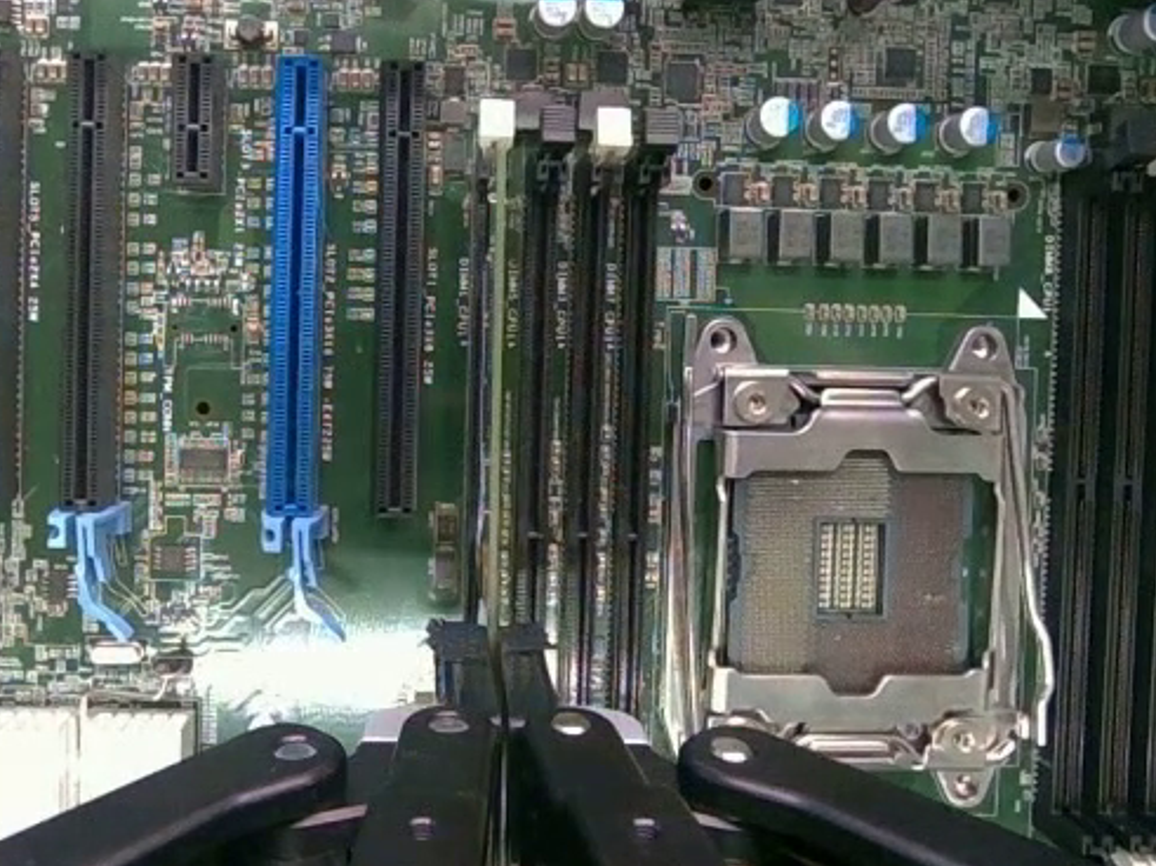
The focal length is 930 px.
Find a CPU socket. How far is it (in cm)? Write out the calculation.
Position in the image: (869, 627)
Edge pixels: (669, 556), (1032, 568)
Span in the image = sqrt((1032 - 669)**2 + (568 - 556)**2) = 363 px
Physical span ~ 7.6 cm
Depth = focal length * physical span / span in the image = 930 * 7.6 / 363 = 19.5 cm
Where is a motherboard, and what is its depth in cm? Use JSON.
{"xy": [253, 274], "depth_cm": 19.1}
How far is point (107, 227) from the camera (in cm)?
18.8
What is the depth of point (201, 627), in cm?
19.2
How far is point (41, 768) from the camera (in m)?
0.183
